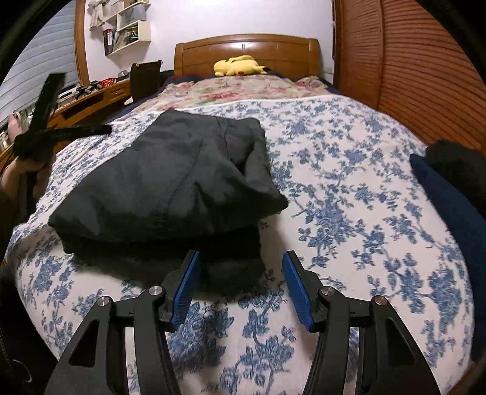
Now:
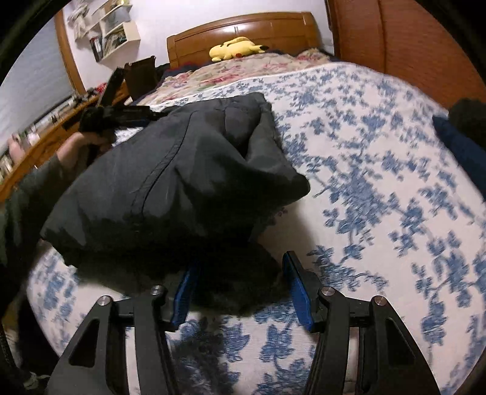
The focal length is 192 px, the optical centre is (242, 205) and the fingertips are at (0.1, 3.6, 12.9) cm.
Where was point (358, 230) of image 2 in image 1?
[325, 245]
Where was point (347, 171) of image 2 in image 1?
[323, 198]
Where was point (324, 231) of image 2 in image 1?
[298, 243]
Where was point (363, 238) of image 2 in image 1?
[329, 252]
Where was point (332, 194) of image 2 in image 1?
[307, 216]
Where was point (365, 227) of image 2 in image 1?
[332, 244]
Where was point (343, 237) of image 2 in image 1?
[313, 249]
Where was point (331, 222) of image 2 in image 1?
[304, 237]
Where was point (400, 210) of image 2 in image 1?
[364, 234]
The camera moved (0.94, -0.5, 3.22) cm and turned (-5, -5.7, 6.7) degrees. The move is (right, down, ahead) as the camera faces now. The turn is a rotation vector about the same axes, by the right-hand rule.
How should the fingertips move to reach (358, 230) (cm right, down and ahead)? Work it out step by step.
Same point in image 1: (325, 245)
Lens distortion: too large to triangulate
Depth ≈ 11.7 cm
Right of the camera ≈ 8.2 cm
Down from the camera ≈ 1.7 cm
Offset = (right, down, depth) - fingertips = (8.2, 1.7, 11.7) - (0.1, 3.6, 12.9) = (8.1, -1.9, -1.2) cm
Between the fingers? no
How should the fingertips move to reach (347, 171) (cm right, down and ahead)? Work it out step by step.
Same point in image 1: (323, 198)
Lens distortion: too large to triangulate
Depth ≈ 15.9 cm
Right of the camera ≈ 9.8 cm
Down from the camera ≈ -3.3 cm
Offset = (right, down, depth) - fingertips = (9.8, -3.3, 15.9) - (0.1, 3.6, 12.9) = (9.7, -6.9, 3.0) cm
Between the fingers? no
